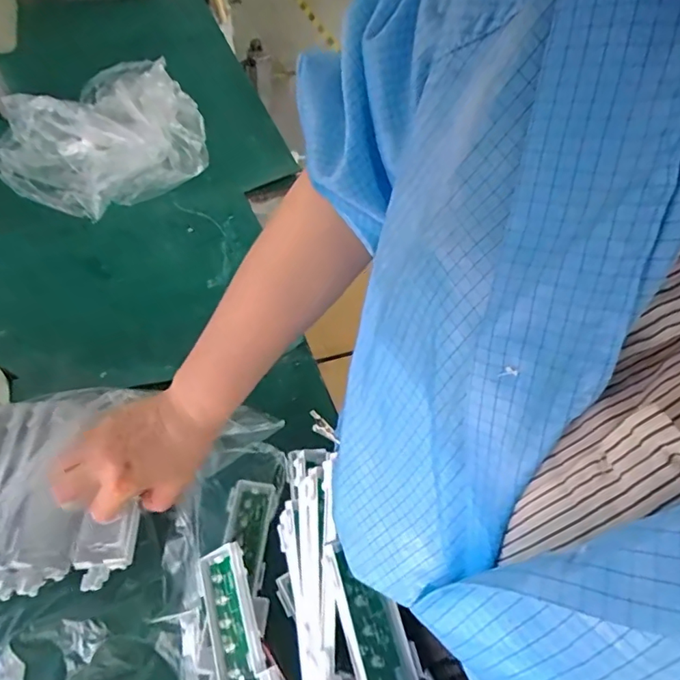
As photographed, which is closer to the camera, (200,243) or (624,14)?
(624,14)

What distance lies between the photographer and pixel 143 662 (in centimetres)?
37.7

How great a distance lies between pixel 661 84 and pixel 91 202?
0.673 meters

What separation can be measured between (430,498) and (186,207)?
561mm

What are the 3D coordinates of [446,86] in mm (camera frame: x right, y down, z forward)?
(46, -110, 220)

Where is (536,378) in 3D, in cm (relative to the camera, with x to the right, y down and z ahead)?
(6.3, 1.2, 16.6)

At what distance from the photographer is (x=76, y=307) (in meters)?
0.568

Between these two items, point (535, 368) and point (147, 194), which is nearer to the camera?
point (535, 368)

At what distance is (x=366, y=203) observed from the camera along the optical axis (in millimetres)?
292

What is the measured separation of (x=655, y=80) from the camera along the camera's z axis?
14.5cm

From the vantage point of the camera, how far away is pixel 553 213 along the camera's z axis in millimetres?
164

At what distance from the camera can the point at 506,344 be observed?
17.4 cm

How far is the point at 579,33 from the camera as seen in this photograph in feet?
0.497

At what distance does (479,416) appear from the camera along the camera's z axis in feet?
0.608

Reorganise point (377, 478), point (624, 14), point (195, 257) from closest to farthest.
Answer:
point (624, 14)
point (377, 478)
point (195, 257)

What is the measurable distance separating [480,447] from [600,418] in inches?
1.77

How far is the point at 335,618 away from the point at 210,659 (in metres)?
0.138

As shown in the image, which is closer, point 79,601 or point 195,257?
point 79,601

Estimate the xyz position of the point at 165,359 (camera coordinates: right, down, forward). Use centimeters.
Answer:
(-18.2, 2.0, 52.8)

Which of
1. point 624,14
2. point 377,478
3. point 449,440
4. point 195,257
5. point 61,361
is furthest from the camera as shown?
point 195,257

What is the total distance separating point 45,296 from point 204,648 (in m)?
0.411

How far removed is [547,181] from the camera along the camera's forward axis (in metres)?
0.163

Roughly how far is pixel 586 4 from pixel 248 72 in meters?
0.963
